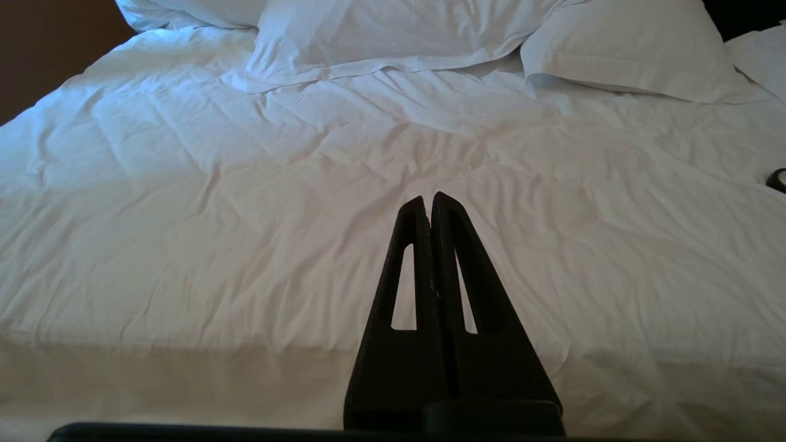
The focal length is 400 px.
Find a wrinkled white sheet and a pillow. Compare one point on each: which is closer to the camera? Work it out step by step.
Wrinkled white sheet: at (203, 197), depth ≈ 60.2 cm
Pillow: at (618, 45), depth ≈ 76.2 cm
Depths: 60.2 < 76.2
Answer: wrinkled white sheet
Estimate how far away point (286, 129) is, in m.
0.74
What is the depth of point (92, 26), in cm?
136.7
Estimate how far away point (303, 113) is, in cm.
78.4
